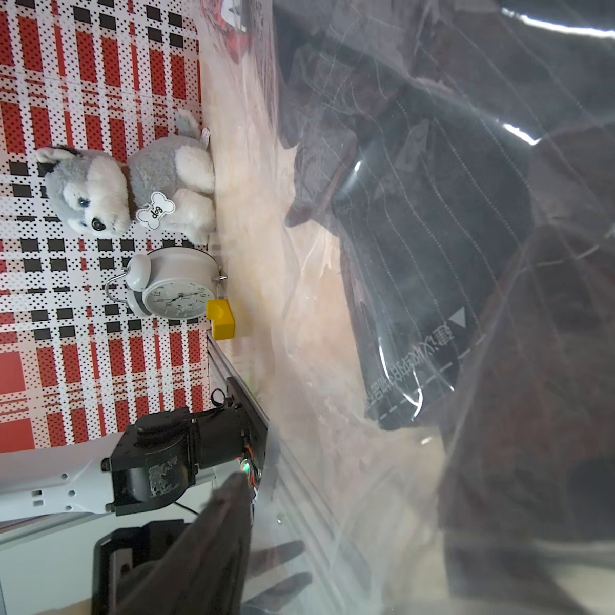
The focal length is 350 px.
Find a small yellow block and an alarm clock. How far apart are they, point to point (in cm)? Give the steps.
Small yellow block: at (218, 308), depth: about 51.9 cm
Alarm clock: at (173, 276), depth: about 49.0 cm
Offset across the image: about 6.9 cm
Depth offset = 51.9 - 49.0 = 2.9 cm
Total distance = sqrt(offset across the image^2 + depth offset^2) = sqrt(6.9^2 + 2.9^2) = 7.5 cm
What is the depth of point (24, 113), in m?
0.53
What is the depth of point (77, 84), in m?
0.56
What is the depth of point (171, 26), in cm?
60.9
